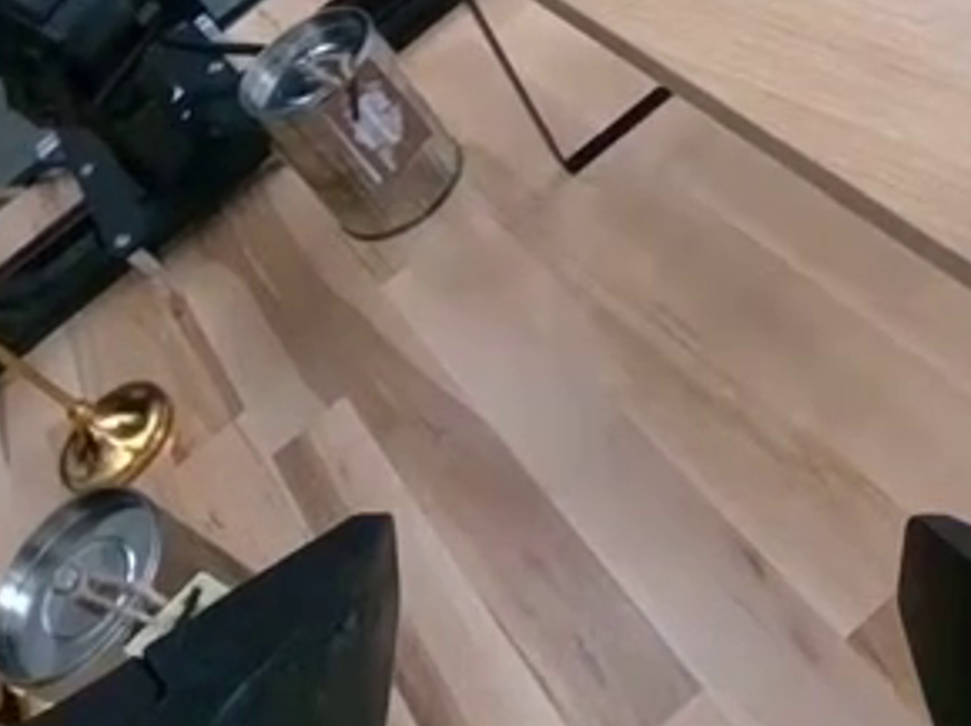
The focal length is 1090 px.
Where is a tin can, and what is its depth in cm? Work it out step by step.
Position in the image: (339, 112)
Edge pixels: (287, 35), (416, 219)
Size in pixels = sqrt((416 - 287)^2 + (219 - 35)^2) = 225 px
True size ≈ 11.1 cm
Depth = focal length * true size / size in pixels = 1090 * 11.1 / 225 = 53.8 cm
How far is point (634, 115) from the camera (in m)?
0.540
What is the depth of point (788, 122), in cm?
27.3
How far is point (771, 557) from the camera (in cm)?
37.2
